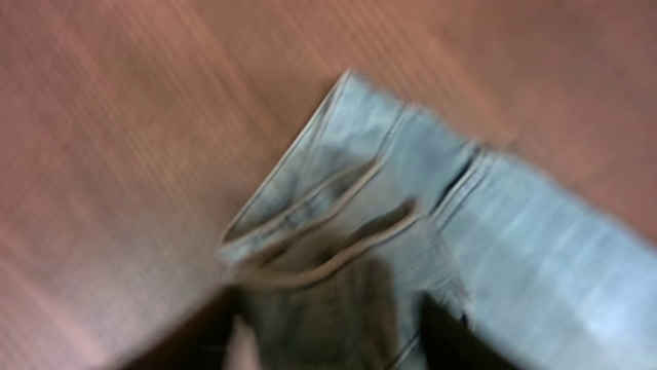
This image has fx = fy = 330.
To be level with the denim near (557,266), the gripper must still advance 0.102 m.
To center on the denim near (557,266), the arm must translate right.
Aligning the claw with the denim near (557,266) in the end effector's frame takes 0.151 m to the right and 0.071 m down.
